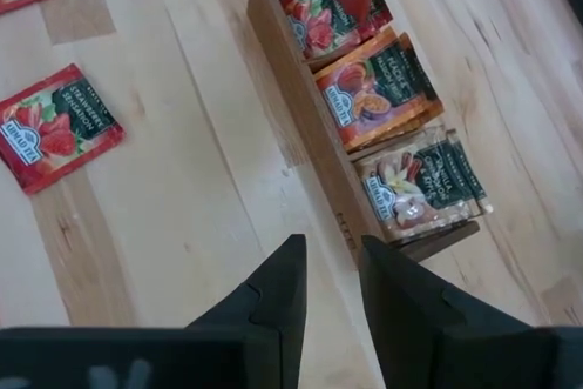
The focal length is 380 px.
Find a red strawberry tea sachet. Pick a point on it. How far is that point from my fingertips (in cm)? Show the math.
Where the fingertips would meet: pixel (334, 247), depth ≈ 10.9 cm
Red strawberry tea sachet: pixel (49, 128), depth ≈ 26.0 cm
Forward = object depth - fingertip depth = 26.0 - 10.9 = 15.1 cm
Right of the fingertips ≈ -18.1 cm
Down from the fingertips ≈ -5.5 cm
Distance = sqrt(forward^2 + right^2 + down^2) = sqrt(15.1^2 + (-18.1)^2 + (-5.5)^2) = 24.2 cm
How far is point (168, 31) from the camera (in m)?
0.304
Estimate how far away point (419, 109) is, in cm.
26.7
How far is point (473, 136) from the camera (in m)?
0.364
